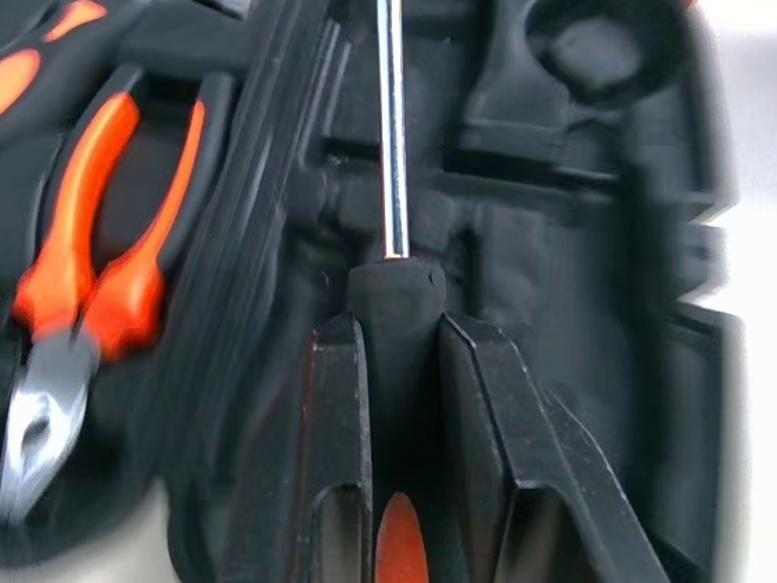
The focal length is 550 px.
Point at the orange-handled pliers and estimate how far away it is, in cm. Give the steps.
Location: (85, 320)
Edges: (32, 267), (159, 314)
Size in pixels = √((159 − 32)² + (314 − 267)²) = 135 px
Real size ≈ 3.9 cm
Distance = focal length × real size / size in pixels = 550 × 3.9 / 135 = 15.9 cm
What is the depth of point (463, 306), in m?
0.16
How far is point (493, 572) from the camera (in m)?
0.06
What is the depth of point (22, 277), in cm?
15.3
